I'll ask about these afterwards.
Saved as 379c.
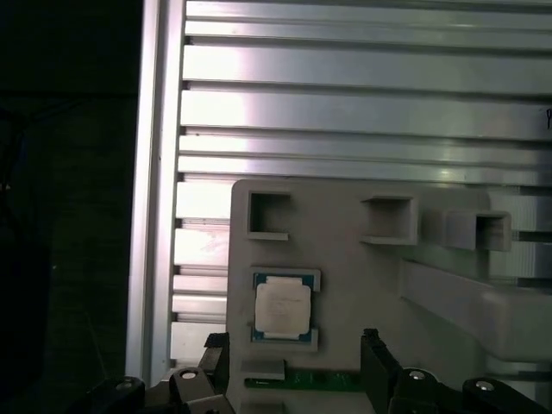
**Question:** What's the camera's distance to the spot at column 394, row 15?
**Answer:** 297 mm

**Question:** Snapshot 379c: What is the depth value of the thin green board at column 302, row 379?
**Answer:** 266 mm

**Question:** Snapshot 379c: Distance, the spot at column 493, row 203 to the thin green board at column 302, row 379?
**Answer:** 219 mm

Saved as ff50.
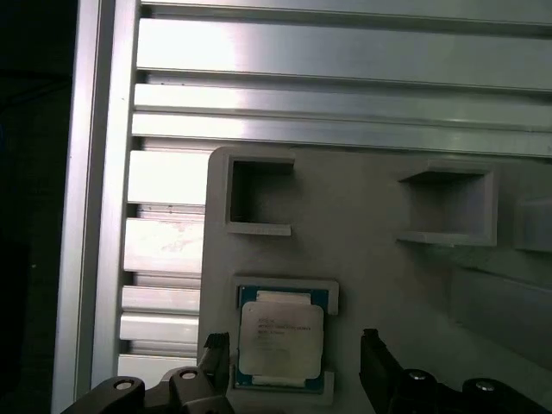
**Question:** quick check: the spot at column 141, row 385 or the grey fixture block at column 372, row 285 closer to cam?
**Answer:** the spot at column 141, row 385

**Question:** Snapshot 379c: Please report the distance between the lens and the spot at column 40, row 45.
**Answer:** 1155 mm

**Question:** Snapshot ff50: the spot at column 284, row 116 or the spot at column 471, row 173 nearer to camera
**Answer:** the spot at column 471, row 173

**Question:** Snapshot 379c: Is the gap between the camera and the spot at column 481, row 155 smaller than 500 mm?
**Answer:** yes

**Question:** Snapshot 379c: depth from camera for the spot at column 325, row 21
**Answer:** 297 mm

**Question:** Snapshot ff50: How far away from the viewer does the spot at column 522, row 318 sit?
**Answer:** 139 mm

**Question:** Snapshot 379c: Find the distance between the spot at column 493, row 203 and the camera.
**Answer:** 292 mm

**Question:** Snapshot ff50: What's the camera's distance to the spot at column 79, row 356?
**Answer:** 197 mm

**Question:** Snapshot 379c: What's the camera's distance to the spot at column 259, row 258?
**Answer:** 284 mm

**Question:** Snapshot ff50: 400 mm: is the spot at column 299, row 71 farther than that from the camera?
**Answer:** no

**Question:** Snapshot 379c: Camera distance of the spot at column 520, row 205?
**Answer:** 292 mm

